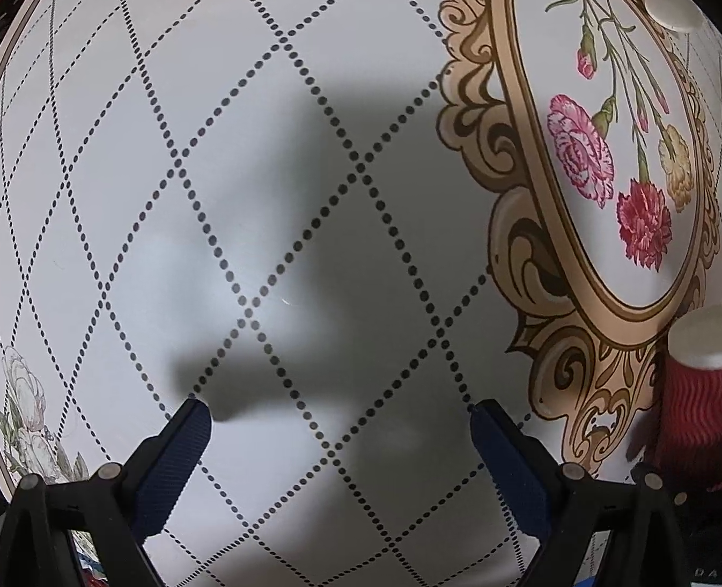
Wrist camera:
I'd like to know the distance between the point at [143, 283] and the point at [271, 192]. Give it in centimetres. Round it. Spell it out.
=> Six centimetres
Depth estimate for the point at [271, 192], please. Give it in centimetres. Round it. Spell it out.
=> Ten centimetres
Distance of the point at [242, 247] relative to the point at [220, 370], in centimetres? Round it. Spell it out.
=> Four centimetres
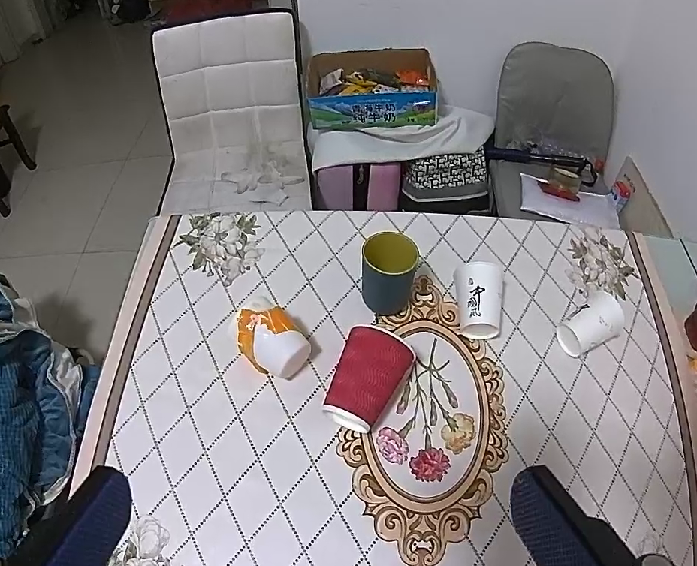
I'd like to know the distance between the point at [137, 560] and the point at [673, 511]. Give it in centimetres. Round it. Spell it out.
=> Seventy-six centimetres
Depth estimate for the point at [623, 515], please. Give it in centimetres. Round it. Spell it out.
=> Fifty centimetres
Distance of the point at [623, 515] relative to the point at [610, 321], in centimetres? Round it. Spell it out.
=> Twenty-eight centimetres
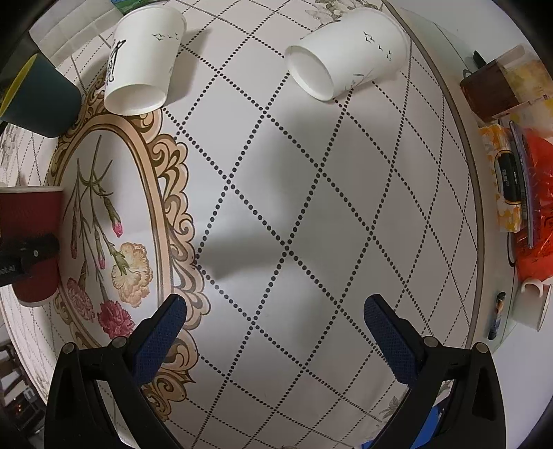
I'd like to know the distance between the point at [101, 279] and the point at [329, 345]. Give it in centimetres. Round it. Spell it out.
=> Twenty-two centimetres
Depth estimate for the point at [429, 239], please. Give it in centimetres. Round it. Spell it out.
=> Seventeen centimetres
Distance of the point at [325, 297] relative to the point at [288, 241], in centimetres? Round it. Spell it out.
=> Six centimetres
